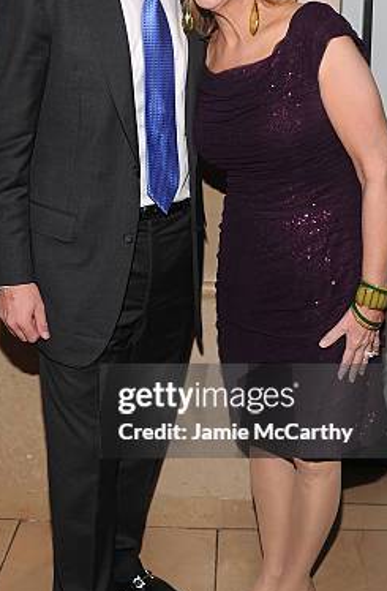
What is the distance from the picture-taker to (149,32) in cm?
249

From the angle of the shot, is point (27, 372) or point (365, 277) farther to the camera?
point (27, 372)

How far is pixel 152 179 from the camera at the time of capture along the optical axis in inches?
101

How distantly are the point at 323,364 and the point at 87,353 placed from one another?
0.54m

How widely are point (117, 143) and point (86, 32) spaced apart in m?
0.25

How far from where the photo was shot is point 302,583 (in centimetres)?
291

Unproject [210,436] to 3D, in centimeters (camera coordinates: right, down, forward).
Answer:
(5, 42, 342)

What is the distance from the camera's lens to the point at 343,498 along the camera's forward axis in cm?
358

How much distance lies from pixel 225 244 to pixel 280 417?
0.44m

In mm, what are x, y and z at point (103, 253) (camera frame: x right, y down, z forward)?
(-198, -92, 2537)

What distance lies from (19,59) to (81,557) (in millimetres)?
1154

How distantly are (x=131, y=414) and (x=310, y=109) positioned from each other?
96 cm

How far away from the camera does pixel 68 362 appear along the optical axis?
2.58 metres

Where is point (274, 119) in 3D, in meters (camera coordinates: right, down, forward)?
(0.17, -0.38, 2.46)

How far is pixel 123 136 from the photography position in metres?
2.49

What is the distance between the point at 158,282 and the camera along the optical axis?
105 inches

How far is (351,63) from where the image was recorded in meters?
2.38

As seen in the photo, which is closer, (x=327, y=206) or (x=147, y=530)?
(x=327, y=206)

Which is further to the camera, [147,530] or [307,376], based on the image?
[147,530]

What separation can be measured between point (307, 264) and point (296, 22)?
1.74 ft

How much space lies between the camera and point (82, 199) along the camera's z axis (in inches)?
98.6
